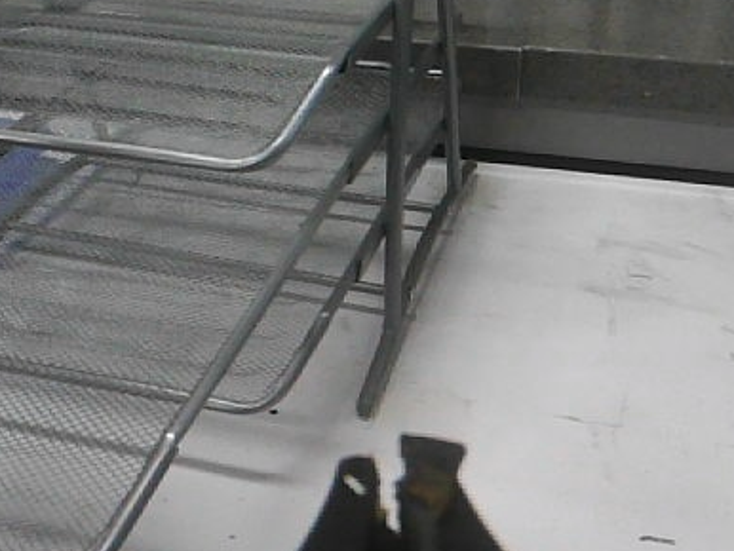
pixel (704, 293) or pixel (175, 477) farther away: Pixel (704, 293).
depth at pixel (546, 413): 49 centimeters.
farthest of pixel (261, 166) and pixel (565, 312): Pixel (565, 312).
